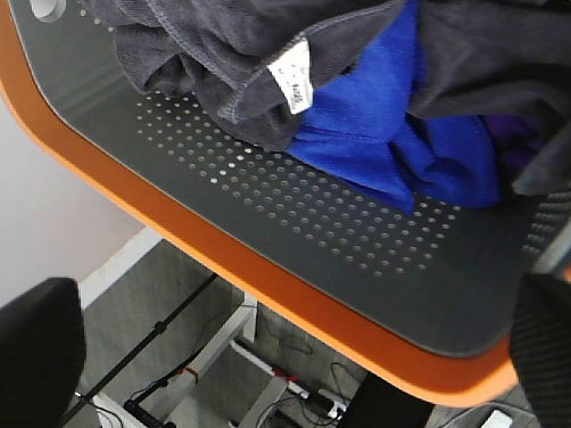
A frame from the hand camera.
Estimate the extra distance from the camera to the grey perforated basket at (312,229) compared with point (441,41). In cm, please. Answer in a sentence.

The distance from the camera to the grey perforated basket at (312,229) exceeds that to point (441,41) by 5.9 cm.

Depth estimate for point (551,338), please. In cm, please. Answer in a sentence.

The distance from the camera to point (551,338) is 10.7 cm.

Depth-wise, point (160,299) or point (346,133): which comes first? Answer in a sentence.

Of point (346,133) and point (160,299), the one nearer the lens is point (346,133).

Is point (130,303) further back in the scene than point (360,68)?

Yes.

